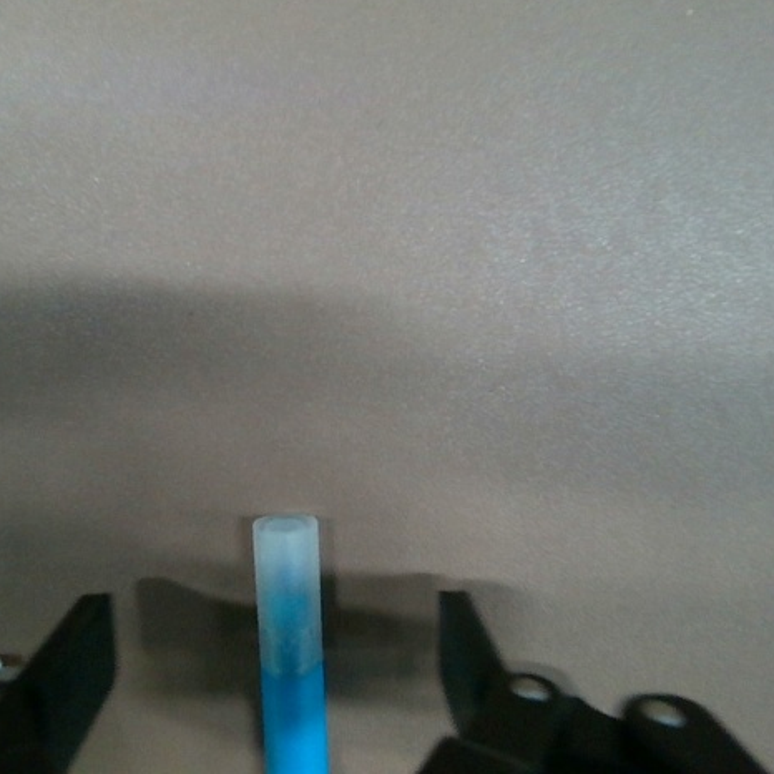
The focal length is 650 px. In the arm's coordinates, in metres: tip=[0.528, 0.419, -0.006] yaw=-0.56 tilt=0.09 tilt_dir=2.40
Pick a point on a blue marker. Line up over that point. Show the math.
Blue marker: pixel (289, 643)
Going straight down, the gripper lands at: (275, 611)
Error right in the image ≈ 0.006 m
Error up in the image ≈ 0.003 m
Image right, in the arm's axes = (cos(yaw), sin(yaw)) = (cos(-0.56), sin(-0.56)) = (0.847, -0.531)
Image up, in the arm's axes = (-sin(yaw), cos(yaw)) = (0.531, 0.847)
Move = error right × image right + error up × image up = 0.006 × (0.847, -0.531) + 0.003 × (0.531, 0.847) = (0.007, -0.001) m
New position = tip + move = (0.528, 0.419) + (0.007, -0.001) = (0.535, 0.418) m
Distance to move = √(0.007² + (-0.001)²) = 0.007 m
Lined up before moving (within 0.02 m)? 0.007 < 0.02, so yes
